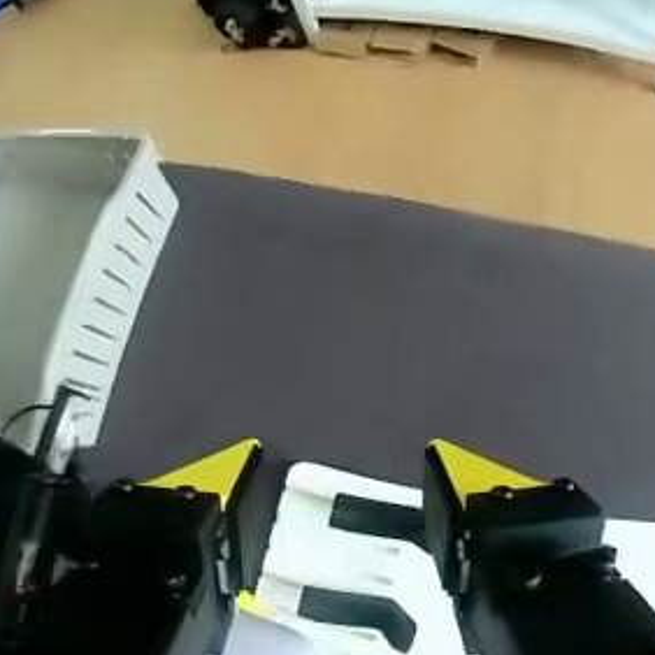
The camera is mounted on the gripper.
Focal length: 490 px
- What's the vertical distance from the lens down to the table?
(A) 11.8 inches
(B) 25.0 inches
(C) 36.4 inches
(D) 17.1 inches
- A
